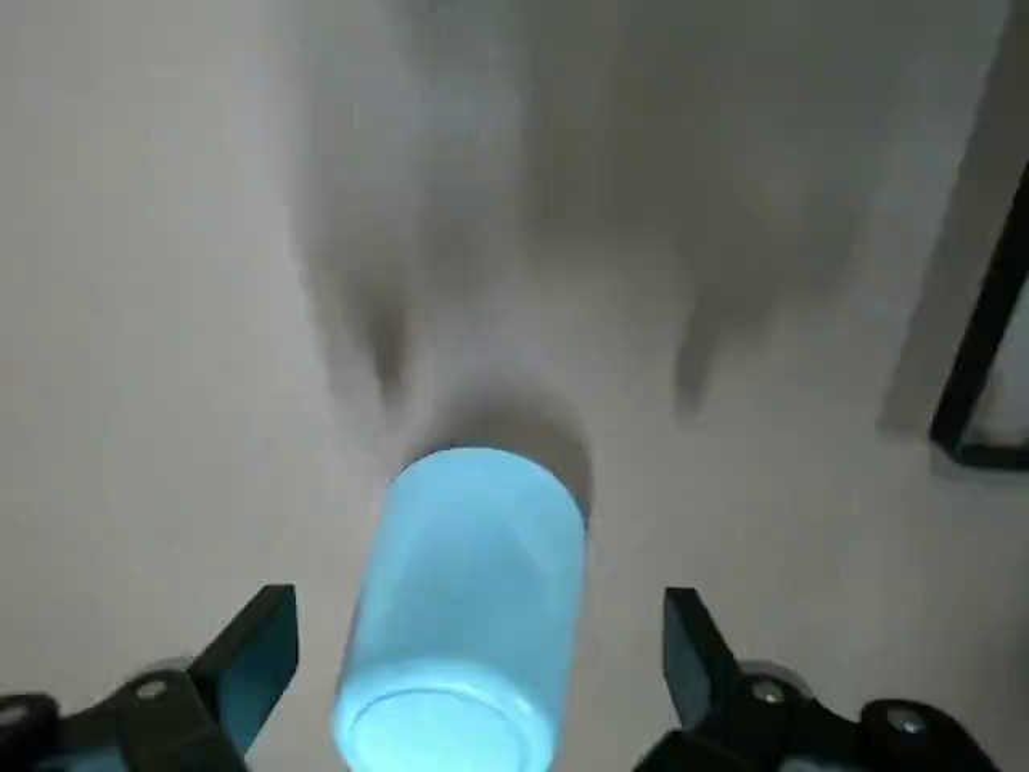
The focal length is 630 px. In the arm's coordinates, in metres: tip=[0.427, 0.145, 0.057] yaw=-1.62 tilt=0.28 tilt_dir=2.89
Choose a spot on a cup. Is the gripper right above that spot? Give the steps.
Cup: at (467, 595)
Spot straight below the gripper: (484, 597)
Error right in the image: about -0.004 m
Error up in the image: about 0.002 m
Image right, in the arm's axes = (cos(yaw), sin(yaw)) = (cos(-1.62), sin(-1.62)) = (-0.049, -0.999)
Image up, in the arm's axes = (-sin(yaw), cos(yaw)) = (0.999, -0.049)
Move = error right * image right + error up * image up = -0.004 * (-0.049, -0.999) + 0.002 * (0.999, -0.049) = (0.002, 0.004) m
New position = tip + move = (0.427, 0.145) + (0.002, 0.004) = (0.429, 0.149) m
Distance to move = sqrt(0.002^2 + 0.004^2) = 0.004 m
Lined up (within 0.02 m)? 0.004 < 0.02, so yes
